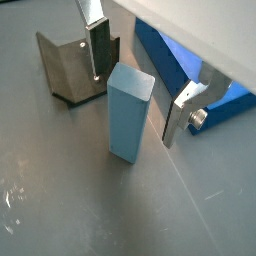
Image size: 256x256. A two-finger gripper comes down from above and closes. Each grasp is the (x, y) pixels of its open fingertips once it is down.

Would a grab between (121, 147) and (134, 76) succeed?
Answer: Yes

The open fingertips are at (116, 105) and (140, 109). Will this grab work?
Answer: No

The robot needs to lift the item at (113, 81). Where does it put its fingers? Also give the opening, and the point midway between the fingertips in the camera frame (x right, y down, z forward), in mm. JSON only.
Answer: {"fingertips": [[99, 104], [157, 110]], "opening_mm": 62, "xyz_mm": [4, -17, 170]}

